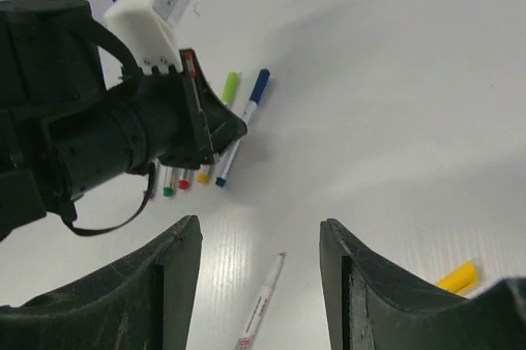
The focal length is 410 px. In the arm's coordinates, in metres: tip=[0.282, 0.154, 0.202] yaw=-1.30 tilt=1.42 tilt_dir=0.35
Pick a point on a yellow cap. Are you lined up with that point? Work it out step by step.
Yellow cap: pixel (462, 279)
Where the gripper would land if lowered vertically: (390, 315)
Offset right in the picture ≈ 0.054 m
Offset up in the picture ≈ 0.019 m
Picture right, in the arm's axes = (cos(yaw), sin(yaw)) = (cos(-1.30), sin(-1.30)) = (0.267, -0.964)
Picture up, in the arm's axes = (-sin(yaw), cos(yaw)) = (0.964, 0.267)
Move = offset right * picture right + offset up * picture up = 0.054 * (0.267, -0.964) + 0.019 * (0.964, 0.267) = (0.033, -0.047) m
New position = tip + move = (0.282, 0.154) + (0.033, -0.047) = (0.315, 0.107) m
Distance to move = sqrt(0.033^2 + (-0.047)^2) = 0.057 m
Lined up (within 0.02 m)? 0.057 >= 0.02, so no
